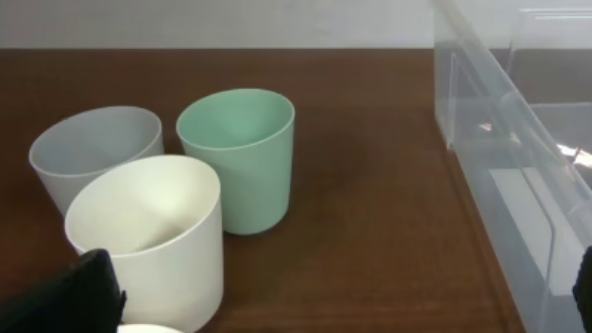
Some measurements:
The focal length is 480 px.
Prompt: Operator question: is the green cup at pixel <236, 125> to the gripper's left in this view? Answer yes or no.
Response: yes

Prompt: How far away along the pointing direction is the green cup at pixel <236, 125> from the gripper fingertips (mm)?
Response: 241

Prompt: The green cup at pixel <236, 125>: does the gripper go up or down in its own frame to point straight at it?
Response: down

